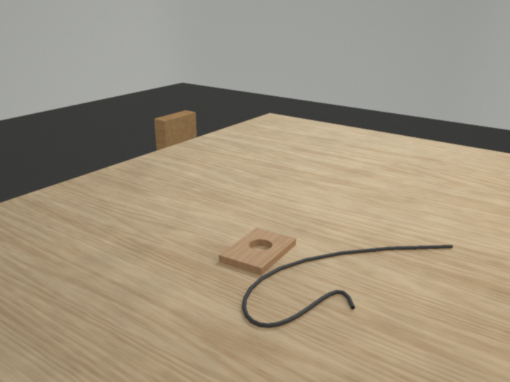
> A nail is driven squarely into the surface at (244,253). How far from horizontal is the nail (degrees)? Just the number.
90
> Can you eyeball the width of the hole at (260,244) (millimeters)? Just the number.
31
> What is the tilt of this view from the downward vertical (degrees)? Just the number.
68
